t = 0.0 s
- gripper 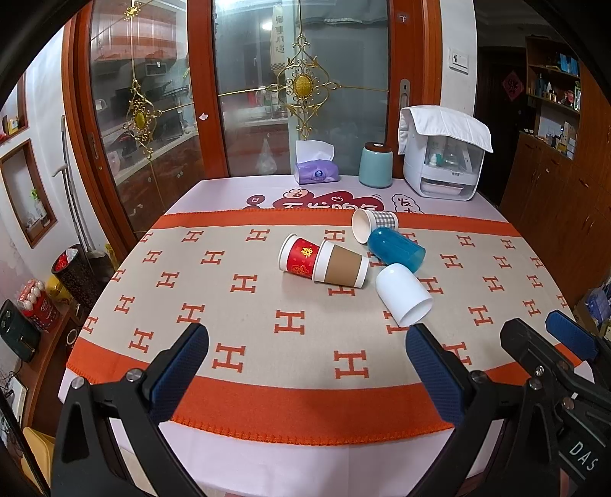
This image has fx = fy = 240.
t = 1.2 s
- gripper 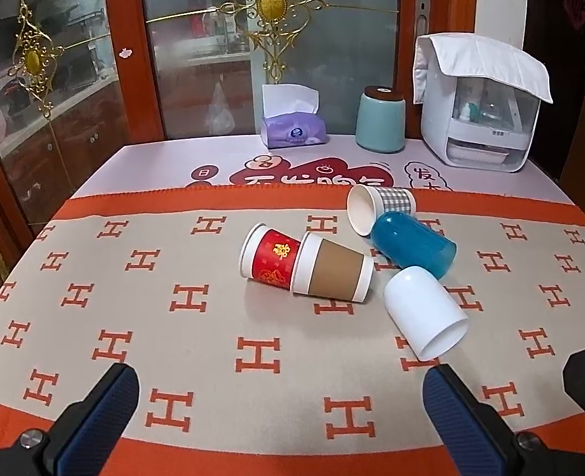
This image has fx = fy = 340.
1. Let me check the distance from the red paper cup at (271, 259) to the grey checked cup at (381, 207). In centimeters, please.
Approximately 17.7cm
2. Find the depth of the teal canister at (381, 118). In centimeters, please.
Approximately 67.5cm
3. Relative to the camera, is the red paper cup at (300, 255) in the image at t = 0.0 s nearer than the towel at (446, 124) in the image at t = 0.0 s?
Yes
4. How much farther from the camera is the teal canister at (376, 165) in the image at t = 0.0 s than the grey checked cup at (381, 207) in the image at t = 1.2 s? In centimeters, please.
21.3cm
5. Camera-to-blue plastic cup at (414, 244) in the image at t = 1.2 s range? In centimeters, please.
Approximately 39.7cm
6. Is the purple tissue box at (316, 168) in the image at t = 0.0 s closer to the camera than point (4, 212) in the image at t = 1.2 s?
Yes
